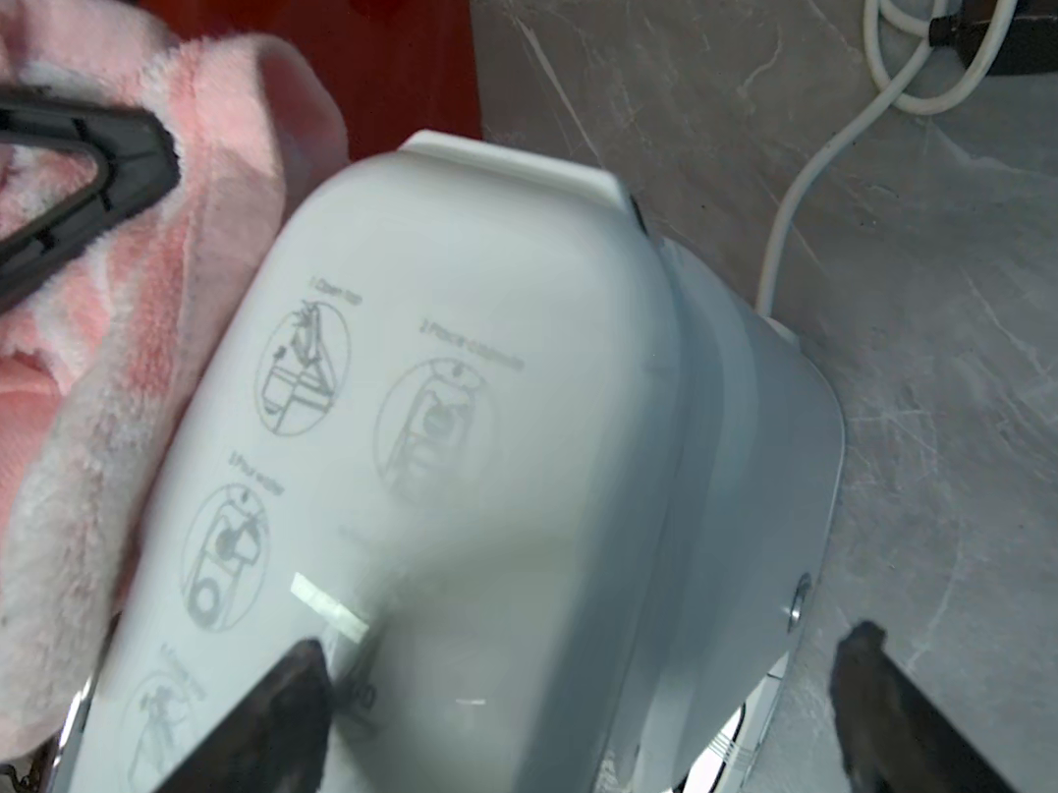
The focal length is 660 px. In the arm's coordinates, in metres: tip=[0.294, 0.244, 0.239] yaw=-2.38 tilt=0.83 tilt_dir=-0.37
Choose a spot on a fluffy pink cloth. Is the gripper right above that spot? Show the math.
Fluffy pink cloth: at (78, 404)
Where the gripper would land: (589, 675)
Offset right in the image ≈ -0.098 m
Offset up in the image ≈ 0.038 m
Image right, in the arm's axes = (cos(yaw), sin(yaw)) = (cos(-2.38), sin(-2.38)) = (-0.724, -0.690)
Image up, in the arm's axes = (-sin(yaw), cos(yaw)) = (0.690, -0.724)
Move = offset right × image right + offset up × image up = -0.098 × (-0.724, -0.690) + 0.038 × (0.690, -0.724) = (0.097, 0.040) m
Goal = tip + move = (0.294, 0.244) + (0.097, 0.040) = (0.391, 0.284) m
Distance to move = √(0.097² + 0.040²) = 0.105 m
Lined up (within 0.02 m)? 0.105 ≥ 0.02, so no
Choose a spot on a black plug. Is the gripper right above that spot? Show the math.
Black plug: at (1053, 3)
Where the gripper would land: (589, 675)
Offset right in the image ≈ 0.119 m
Offset up in the image ≈ 0.206 m
Image right, in the arm's axes = (cos(yaw), sin(yaw)) = (cos(-2.38), sin(-2.38)) = (-0.724, -0.690)
Image up, in the arm's axes = (-sin(yaw), cos(yaw)) = (0.690, -0.724)
Move = offset right × image right + offset up × image up = 0.119 × (-0.724, -0.690) + 0.206 × (0.690, -0.724) = (0.056, -0.231) m
Goal = tip + move = (0.294, 0.244) + (0.056, -0.231) = (0.350, 0.013) m
Distance to move = √(0.056² + (-0.231)²) = 0.238 m
Lined up (within 0.02 m)? 0.238 ≥ 0.02, so no
